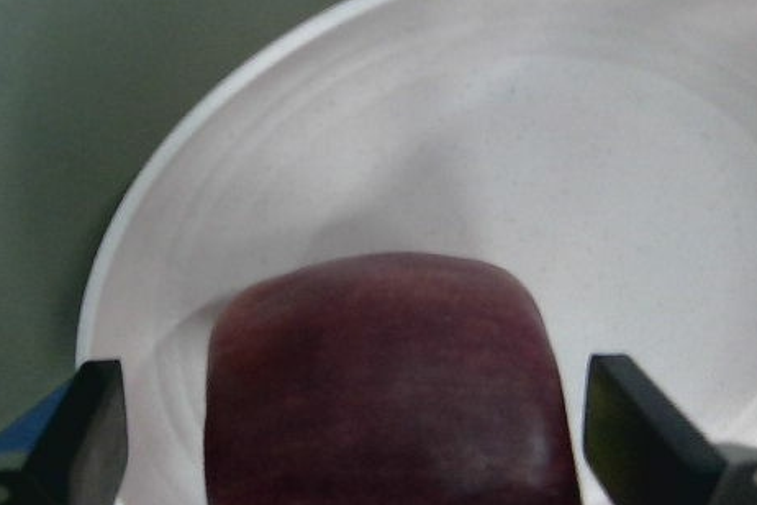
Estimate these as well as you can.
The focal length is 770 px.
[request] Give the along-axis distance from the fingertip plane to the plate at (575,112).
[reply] 1.6 centimeters forward.
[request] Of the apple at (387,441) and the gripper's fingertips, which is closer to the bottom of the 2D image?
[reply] The apple at (387,441).
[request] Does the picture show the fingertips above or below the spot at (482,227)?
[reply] Below.
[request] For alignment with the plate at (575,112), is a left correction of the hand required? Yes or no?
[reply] No.
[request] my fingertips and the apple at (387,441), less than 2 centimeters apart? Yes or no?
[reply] No.
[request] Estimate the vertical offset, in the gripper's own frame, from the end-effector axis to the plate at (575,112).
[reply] 5.4 centimeters up.
